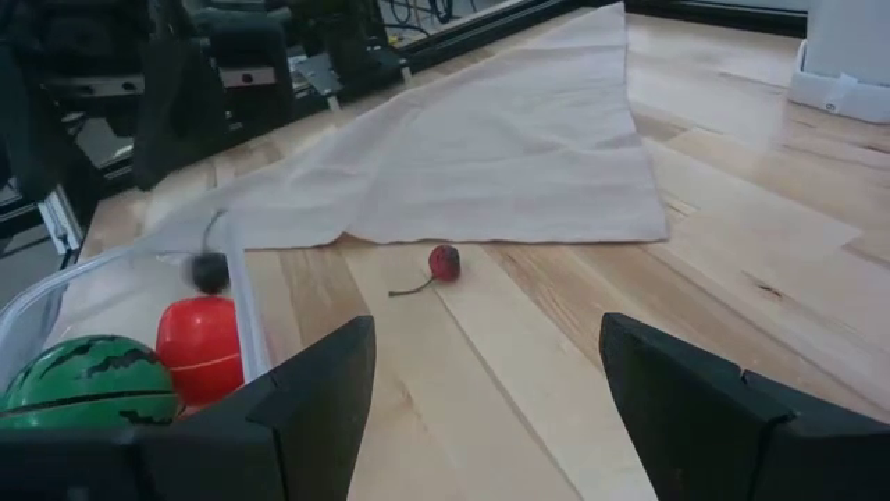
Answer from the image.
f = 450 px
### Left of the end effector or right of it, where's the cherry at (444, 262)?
Left

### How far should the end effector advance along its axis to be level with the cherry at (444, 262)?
~17.5cm

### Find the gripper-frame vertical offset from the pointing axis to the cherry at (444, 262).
5.2cm down

